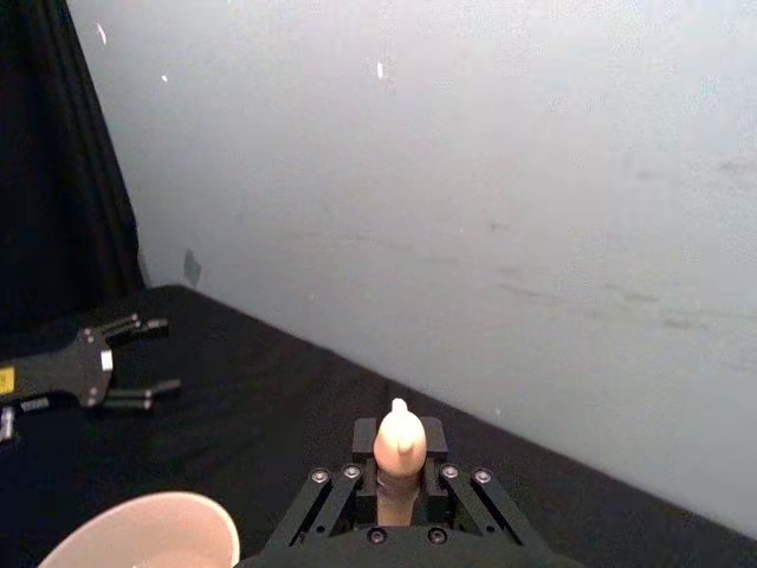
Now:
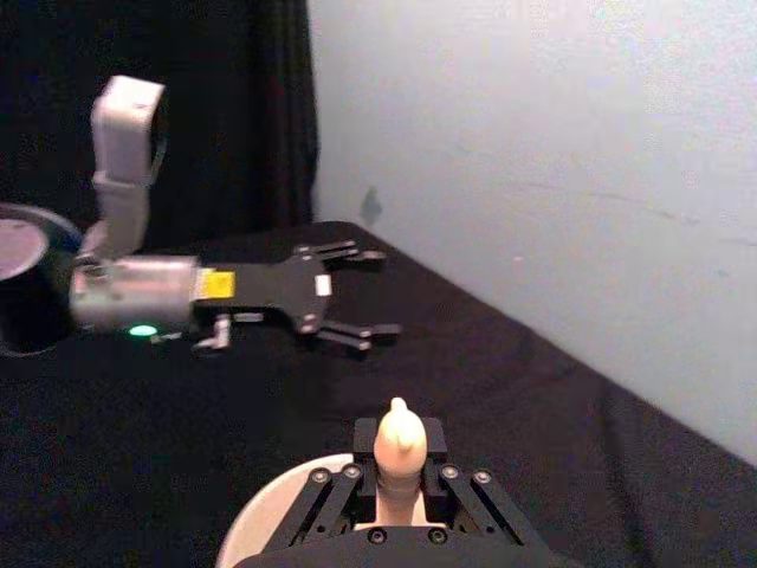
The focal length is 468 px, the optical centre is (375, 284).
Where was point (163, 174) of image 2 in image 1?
out of view
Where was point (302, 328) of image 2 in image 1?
[87, 402]
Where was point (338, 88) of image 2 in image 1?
[140, 161]
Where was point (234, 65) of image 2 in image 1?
[26, 149]
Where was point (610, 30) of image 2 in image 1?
[324, 113]
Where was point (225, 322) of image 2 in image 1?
[9, 414]
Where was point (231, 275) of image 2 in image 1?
[11, 371]
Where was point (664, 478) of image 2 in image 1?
hidden
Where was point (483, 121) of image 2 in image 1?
[259, 185]
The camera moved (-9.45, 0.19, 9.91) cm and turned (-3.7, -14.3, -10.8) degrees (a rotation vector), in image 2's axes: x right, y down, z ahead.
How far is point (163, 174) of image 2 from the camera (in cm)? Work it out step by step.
Match in image 1: out of view, so can't triangulate
Depth ≈ 86.7 cm
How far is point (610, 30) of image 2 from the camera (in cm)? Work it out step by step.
Match in image 1: (324, 113)
Lens distortion: small
Without the rotation = (324, 113) rotated by (3.7, 14.3, 10.8) degrees = (478, 80)
Disparity in x = 478 − 610 = -132 px
Pixels from centre = 478 − 375 = 103 px
Depth = (focal length × move right − pixels from centre × move ahead) / disparity = (468 × (-9.45) − 103 × 9.91) / (-132) = (-4422.6 − 1020.73) / (-132) = -5443.33 / (-132) = 41.2 cm
